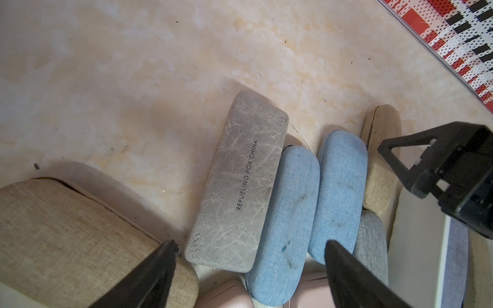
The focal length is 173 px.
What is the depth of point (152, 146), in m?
0.17
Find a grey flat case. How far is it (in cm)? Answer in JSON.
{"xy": [237, 182], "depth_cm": 16.5}
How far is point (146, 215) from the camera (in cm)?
16.5
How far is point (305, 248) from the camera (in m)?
0.19
